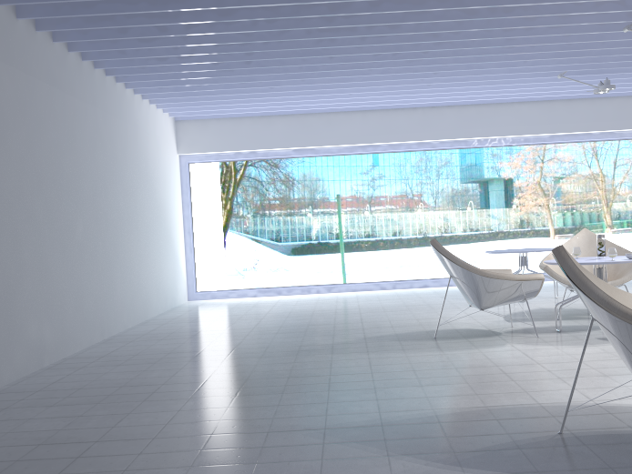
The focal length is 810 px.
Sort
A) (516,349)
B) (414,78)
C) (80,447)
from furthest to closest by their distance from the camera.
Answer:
(414,78), (516,349), (80,447)

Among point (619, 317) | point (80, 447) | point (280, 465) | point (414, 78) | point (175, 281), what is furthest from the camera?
point (175, 281)

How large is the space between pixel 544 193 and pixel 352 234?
307 cm

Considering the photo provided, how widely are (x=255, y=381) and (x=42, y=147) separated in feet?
8.51

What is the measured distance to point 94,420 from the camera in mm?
3969

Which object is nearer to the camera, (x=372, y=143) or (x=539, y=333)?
(x=539, y=333)

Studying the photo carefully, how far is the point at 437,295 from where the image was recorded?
386 inches

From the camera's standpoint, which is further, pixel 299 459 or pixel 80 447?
pixel 80 447

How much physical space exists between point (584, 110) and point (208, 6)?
6.73 metres

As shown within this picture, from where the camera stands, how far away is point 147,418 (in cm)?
396

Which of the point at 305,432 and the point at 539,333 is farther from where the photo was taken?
the point at 539,333

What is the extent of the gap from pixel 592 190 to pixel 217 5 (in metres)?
8.58

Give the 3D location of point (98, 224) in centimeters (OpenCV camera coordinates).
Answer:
(-194, -11, 732)

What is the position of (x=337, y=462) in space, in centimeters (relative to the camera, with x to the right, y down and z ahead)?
(8, 84, 300)

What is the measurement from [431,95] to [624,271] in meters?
4.00

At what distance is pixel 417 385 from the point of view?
14.3 ft

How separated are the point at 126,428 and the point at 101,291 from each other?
12.1ft

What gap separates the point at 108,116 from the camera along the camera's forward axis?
7844mm

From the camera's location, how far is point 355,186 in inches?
500

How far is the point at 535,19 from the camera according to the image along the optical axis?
6.63 metres

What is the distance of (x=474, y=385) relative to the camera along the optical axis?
426cm

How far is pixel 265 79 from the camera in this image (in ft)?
27.8

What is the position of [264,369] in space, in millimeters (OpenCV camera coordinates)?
(-327, 848, 5150)
